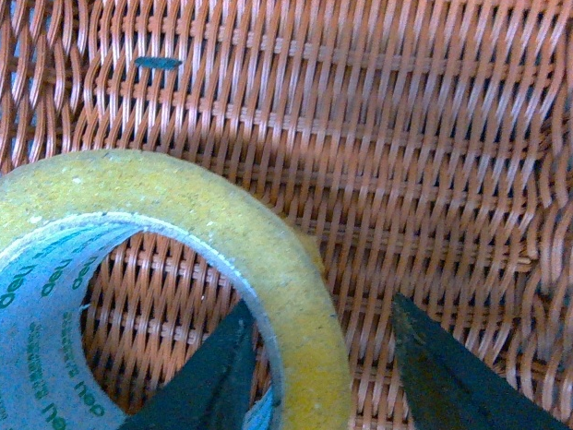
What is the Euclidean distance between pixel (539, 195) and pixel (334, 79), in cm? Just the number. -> 8.2
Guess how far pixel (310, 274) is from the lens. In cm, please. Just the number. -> 8.2
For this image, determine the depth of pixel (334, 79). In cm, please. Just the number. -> 13.3
